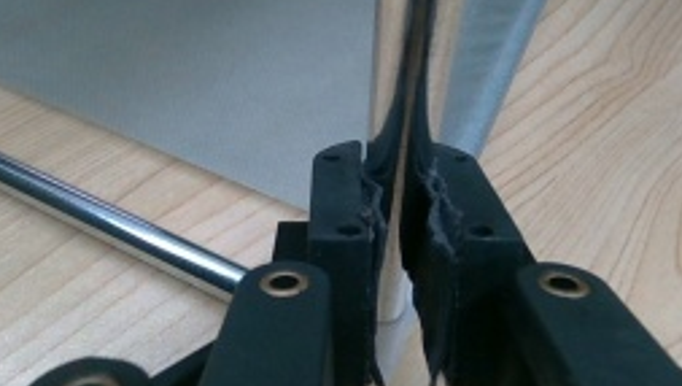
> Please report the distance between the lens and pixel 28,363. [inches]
approximately 6 in
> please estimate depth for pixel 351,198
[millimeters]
approximately 88 mm
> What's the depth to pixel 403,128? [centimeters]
approximately 9 cm
